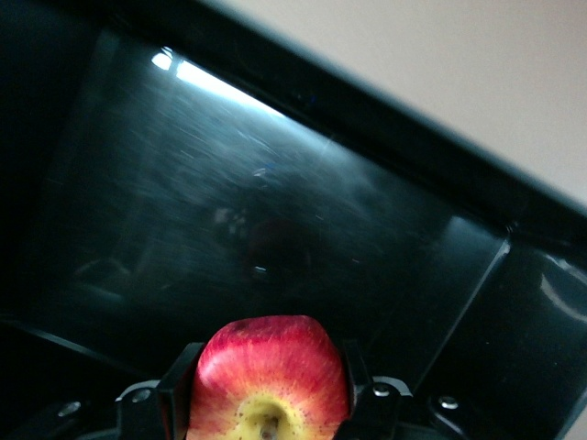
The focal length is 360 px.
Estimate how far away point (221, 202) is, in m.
0.24
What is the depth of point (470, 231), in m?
0.25
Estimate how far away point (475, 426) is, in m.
0.09
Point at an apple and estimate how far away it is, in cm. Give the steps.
Position in the image: (270, 380)
Opposite edges: (193, 377), (345, 377)
Size in pixels = 345 - 193 = 152 px
Physical size ~ 5.4 cm
Distance = focal length * physical size / size in pixels = 360 * 5.4 / 152 = 12.8 cm
